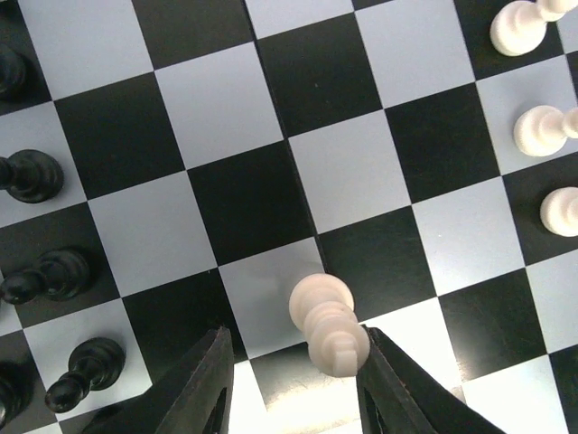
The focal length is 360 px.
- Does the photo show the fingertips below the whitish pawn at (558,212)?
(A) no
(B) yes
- B
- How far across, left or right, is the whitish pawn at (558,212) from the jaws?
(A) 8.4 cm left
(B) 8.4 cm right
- B
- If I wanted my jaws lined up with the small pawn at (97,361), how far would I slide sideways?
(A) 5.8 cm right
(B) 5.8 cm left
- B
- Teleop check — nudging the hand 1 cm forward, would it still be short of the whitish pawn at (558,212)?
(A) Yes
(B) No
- A
